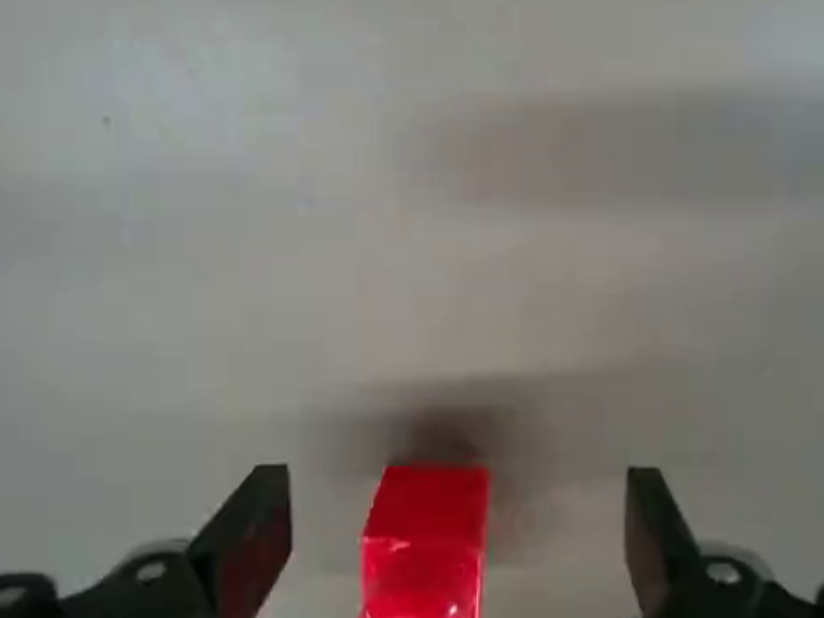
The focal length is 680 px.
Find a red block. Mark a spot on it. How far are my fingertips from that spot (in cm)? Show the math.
Where the fingertips would meet: at (461, 486), depth ≈ 15.6 cm
Red block: at (428, 561), depth ≈ 15.9 cm
Ahead = object depth − fingertip depth = 15.9 − 15.6 = 0.3 cm
Right of the fingertips ≈ -0.8 cm
Down from the fingertips ≈ 1.9 cm
Distance = √(ahead² + right² + down²) = √(0.3² + (-0.8)² + 1.9²) = 2.1 cm
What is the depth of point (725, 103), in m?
0.17
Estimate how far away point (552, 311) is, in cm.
18.3
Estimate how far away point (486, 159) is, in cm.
17.4
